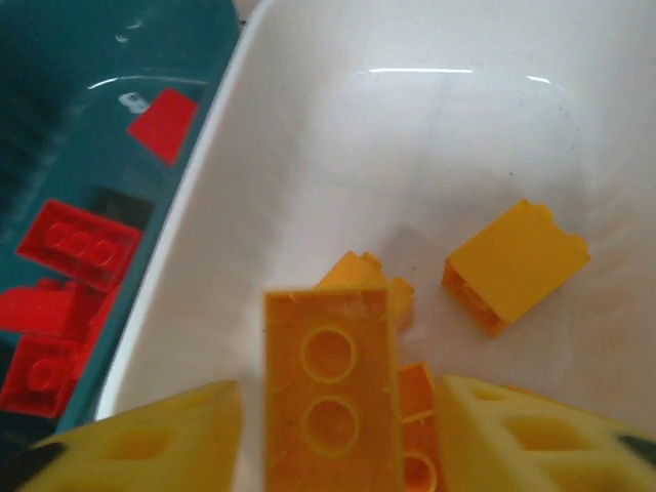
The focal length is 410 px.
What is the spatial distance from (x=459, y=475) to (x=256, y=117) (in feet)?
0.493

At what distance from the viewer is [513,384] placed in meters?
0.157

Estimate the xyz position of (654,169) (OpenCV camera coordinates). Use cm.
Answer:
(12.5, -3.1, 15.3)

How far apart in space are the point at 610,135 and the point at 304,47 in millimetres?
147

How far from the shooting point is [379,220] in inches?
7.62

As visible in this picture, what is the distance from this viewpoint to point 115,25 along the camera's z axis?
22.4cm

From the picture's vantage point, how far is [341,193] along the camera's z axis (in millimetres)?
202

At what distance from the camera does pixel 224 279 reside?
0.561 ft

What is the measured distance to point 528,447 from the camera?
71 millimetres

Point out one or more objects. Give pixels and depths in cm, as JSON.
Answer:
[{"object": "white tray", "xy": [431, 134], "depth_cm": 20.3}, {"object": "teal tray", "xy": [114, 123], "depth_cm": 25.1}, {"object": "reds", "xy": [77, 247], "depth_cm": 19.6}]

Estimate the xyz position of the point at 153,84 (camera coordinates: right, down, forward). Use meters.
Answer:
(-0.109, -0.103, 0.250)

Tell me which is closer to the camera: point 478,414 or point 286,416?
point 478,414

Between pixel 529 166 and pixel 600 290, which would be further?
pixel 529 166

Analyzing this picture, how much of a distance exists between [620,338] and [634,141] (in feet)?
0.275

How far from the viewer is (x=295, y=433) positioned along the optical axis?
9.8 centimetres

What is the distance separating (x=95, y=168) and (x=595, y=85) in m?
0.268

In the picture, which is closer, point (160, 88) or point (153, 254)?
point (153, 254)

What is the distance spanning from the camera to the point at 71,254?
0.195 metres
